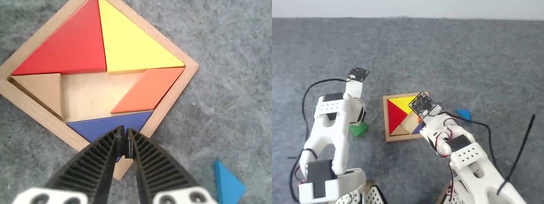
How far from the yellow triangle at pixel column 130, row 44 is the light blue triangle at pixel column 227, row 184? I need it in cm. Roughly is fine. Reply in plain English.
Roughly 15 centimetres in a straight line.
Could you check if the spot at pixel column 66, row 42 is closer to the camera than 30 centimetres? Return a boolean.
True
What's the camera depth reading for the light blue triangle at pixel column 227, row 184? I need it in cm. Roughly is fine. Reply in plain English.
17 centimetres, roughly.
